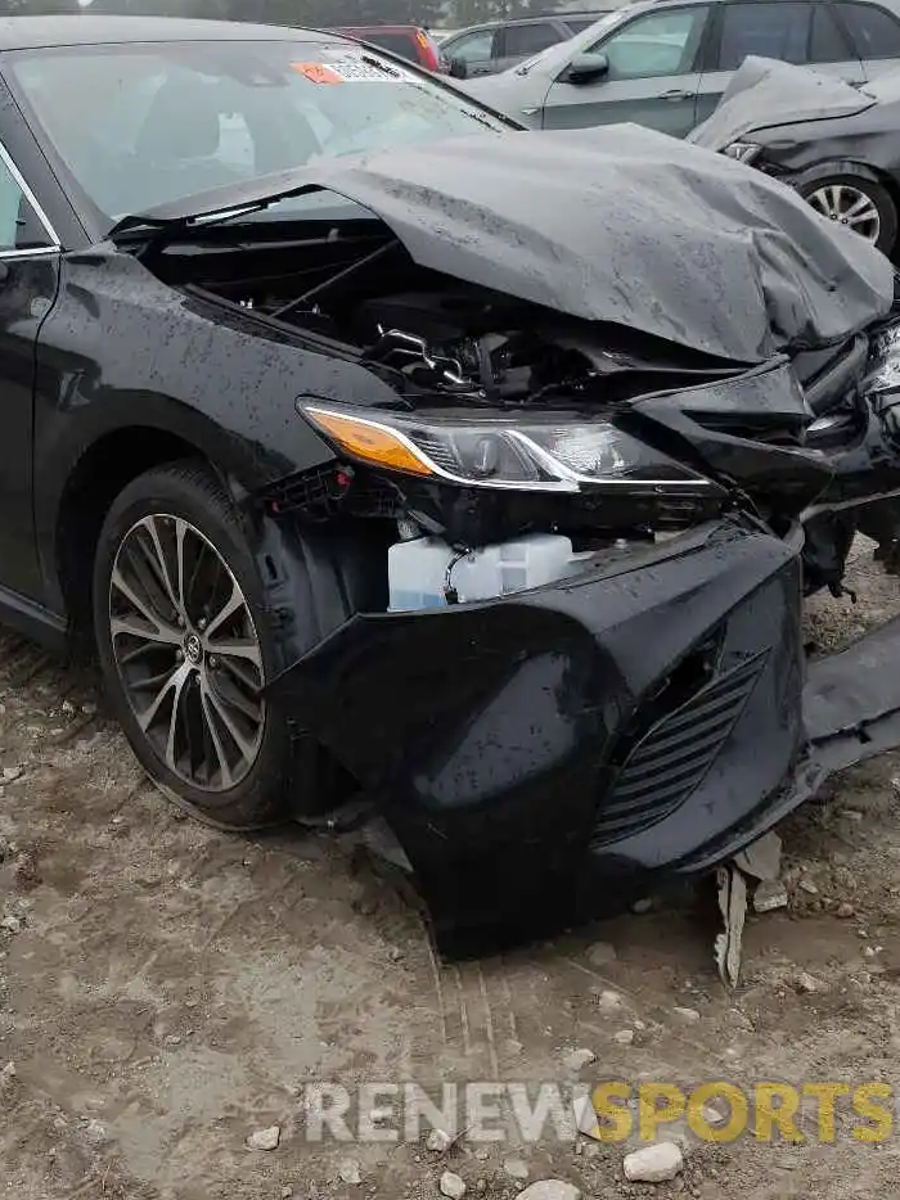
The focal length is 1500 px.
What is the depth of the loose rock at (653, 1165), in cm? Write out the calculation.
Endpoints: (622, 1171), (684, 1157)
Real span ≈ 9.2 cm
Apparent span = √((684 − 622)² + (1171 − 1157)²) = 64 px
Depth = focal length × real span ÷ apparent span = 1500 × 9.2 ÷ 64 = 215.6 cm
